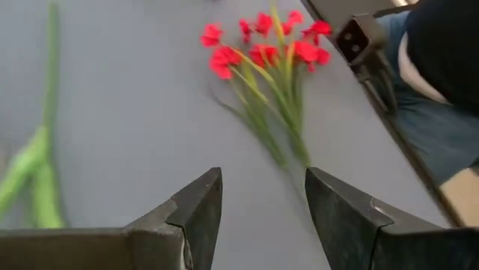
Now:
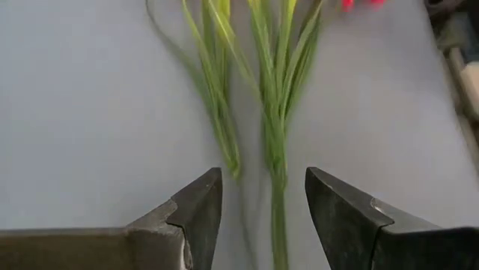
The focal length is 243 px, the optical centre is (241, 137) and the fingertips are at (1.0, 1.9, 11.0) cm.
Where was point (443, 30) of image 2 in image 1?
[359, 73]
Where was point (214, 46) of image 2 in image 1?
[255, 104]
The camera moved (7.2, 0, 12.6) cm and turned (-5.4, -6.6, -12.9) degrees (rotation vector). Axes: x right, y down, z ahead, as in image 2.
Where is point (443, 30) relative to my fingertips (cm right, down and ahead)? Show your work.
In image 1: (359, 73)
Lens distortion: small
Without the rotation = (359, 73) rotated by (5.4, 6.6, 12.9) degrees = (415, 77)
Shift in y = 77 − 30 = 47 px
Pixels from centre = 77 − 137 = -60 px
Depth = (focal length × move down − pixels from centre × move ahead) / shift = (243 × 0 − (-60) × 12.6) / 47 = (0 − (-756)) / 47 = 756 / 47 = 16.1 cm
Right of the camera ≈ 13.5 cm
Down from the camera ≈ -7.2 cm
Offset = (right, down, depth) − fingertips = (13.5, -7.2, 16.1) − (1.0, 1.9, 11.0) = (12.5, -9.1, 5.1) cm
Would the fingertips close on that exact spot? no
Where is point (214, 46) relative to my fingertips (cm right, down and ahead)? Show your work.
In image 1: (255, 104)
Lens distortion: small
Without the rotation = (255, 104) rotated by (5.4, 6.6, 12.9) degrees = (294, 87)
Shift in x = 294 − 214 = 80 px
Pixels from centre = 294 − 241 = 53 px
Depth = (focal length × move right − pixels from centre × move ahead) / shift = (243 × 7.2 − 53 × 12.6) / 80 = (1749.6 − 667.8) / 80 = 1081.8 / 80 = 13.5 cm
Right of the camera = (x − centre x) × depth / focal length = (214 − 241) × 13.5 / 243 = -1.5 cm
Down from the camera = (y − centre y) × depth / focal length = (46 − 137) × 13.5 / 243 = -5.1 cm
Offset = (right, down, depth) − fingertips = (-1.5, -5.1, 13.5) − (1.0, 1.9, 11.0) = (-2.5, -7.0, 2.5) cm
Would the fingertips close on that exact spot? no
